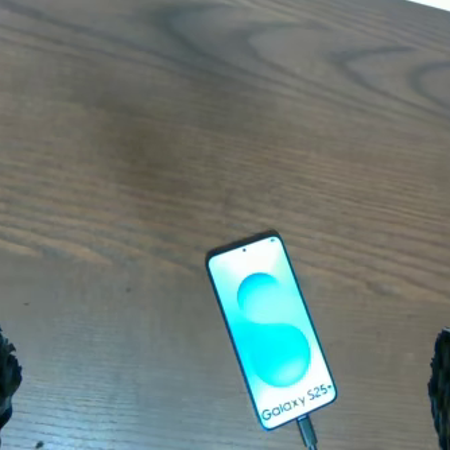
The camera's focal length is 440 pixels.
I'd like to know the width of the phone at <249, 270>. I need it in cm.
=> Probably around 7.5 cm.
